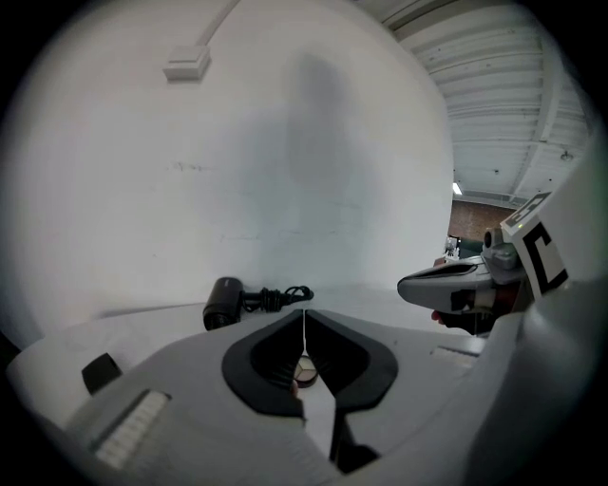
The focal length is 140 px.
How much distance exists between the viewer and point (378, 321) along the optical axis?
30.3cm

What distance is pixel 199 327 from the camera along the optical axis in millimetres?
224

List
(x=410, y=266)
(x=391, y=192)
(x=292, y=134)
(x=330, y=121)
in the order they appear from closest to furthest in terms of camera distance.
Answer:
(x=292, y=134) < (x=330, y=121) < (x=391, y=192) < (x=410, y=266)

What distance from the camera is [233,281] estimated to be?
0.302 m

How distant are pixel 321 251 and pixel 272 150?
0.967 feet

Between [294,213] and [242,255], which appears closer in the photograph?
[242,255]

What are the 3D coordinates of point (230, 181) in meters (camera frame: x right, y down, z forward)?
(-0.156, -0.129, 0.272)

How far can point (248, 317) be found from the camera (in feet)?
0.923

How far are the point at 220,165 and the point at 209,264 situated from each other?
21.8cm

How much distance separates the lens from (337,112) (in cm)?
33.1

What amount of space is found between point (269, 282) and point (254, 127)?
0.379 m

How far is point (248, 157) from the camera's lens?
0.274 metres

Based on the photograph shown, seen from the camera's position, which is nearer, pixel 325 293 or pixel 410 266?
pixel 325 293

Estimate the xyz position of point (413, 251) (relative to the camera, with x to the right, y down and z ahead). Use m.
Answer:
(0.632, 0.051, 0.703)

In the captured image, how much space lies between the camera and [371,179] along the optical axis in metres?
0.441

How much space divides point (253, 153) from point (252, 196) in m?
0.097

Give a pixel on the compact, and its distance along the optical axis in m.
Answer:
(304,369), 0.173 m

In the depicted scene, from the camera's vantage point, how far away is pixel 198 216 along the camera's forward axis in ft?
0.847
